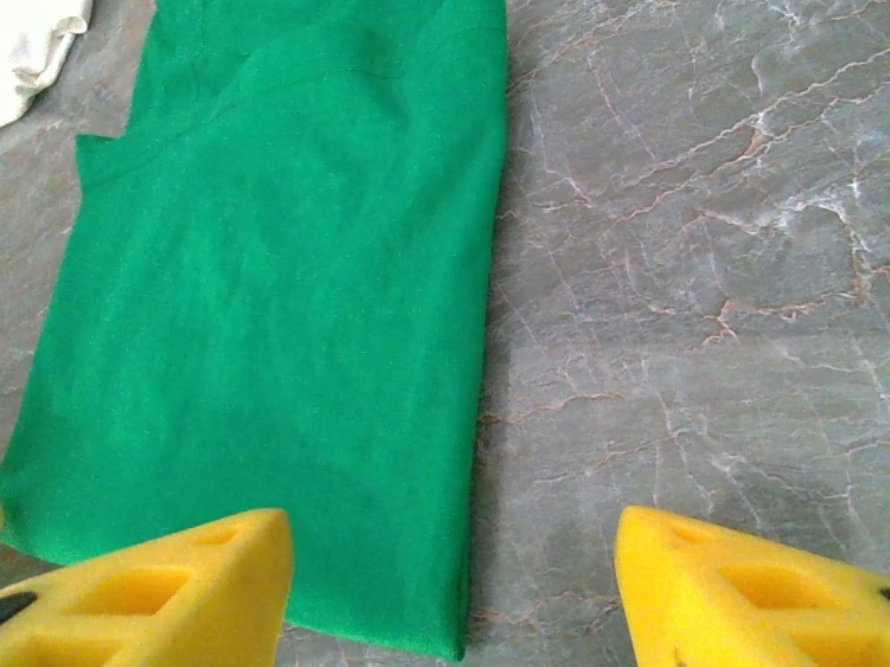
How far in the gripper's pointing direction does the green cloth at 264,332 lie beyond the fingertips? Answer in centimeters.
about 11.8 centimetres
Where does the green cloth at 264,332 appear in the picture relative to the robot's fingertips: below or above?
above
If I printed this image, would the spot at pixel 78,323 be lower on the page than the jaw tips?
no
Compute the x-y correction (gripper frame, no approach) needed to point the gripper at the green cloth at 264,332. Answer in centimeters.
7.2 centimetres to the left and 2.0 centimetres down
